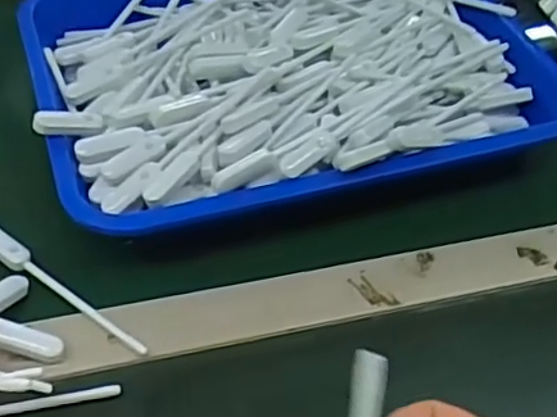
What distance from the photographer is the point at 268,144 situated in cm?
46.5

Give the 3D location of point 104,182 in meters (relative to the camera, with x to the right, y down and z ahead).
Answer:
(-0.108, -0.016, 0.443)

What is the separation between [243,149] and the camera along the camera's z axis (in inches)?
18.05

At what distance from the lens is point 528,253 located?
478 mm

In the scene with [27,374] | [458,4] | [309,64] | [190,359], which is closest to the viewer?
[27,374]

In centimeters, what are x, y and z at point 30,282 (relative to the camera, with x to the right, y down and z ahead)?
(-15.0, 4.5, 42.8)

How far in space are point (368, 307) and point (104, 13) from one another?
12.63 inches

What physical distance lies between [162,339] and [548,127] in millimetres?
312

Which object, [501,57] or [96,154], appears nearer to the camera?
[96,154]

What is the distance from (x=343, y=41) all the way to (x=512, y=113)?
0.139m

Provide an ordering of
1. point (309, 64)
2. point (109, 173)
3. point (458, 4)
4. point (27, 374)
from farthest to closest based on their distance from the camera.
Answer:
point (458, 4) → point (309, 64) → point (109, 173) → point (27, 374)

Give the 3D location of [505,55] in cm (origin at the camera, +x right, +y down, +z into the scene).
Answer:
(17.3, -11.6, 57.3)

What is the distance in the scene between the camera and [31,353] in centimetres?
38.6

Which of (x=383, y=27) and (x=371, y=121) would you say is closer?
(x=371, y=121)

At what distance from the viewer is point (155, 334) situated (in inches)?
16.11

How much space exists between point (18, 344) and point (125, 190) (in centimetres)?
11.2

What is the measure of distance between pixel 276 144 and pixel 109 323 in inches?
6.08

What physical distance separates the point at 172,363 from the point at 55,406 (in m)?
0.067

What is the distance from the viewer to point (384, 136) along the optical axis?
0.463 m

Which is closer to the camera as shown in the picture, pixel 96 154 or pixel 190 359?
pixel 190 359

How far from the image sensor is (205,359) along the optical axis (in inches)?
15.89

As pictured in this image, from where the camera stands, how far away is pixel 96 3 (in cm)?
57.5

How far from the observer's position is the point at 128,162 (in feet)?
1.457
